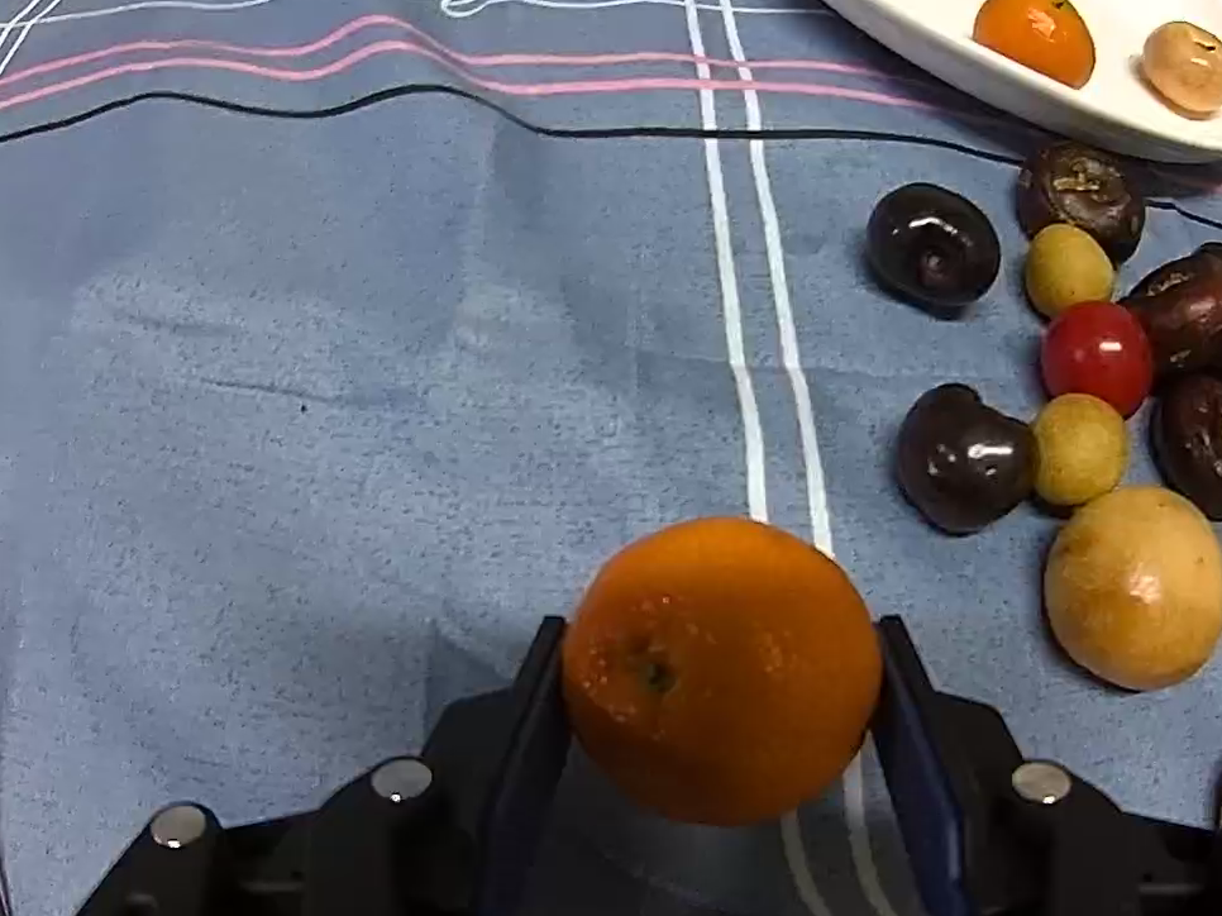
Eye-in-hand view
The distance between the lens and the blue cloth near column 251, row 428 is 150 millimeters.
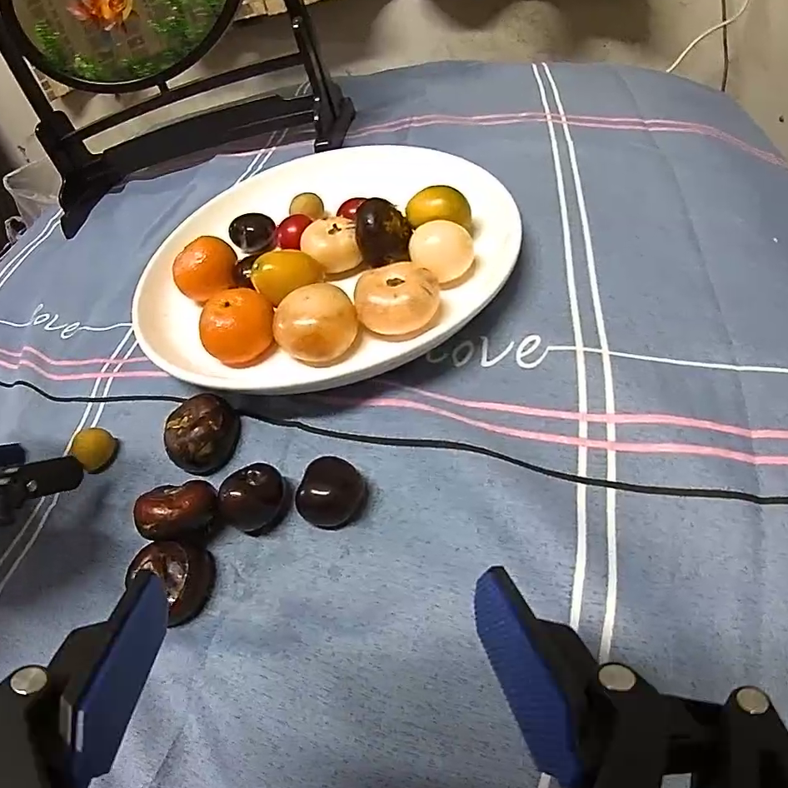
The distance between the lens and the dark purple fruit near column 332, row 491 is 219 millimeters.
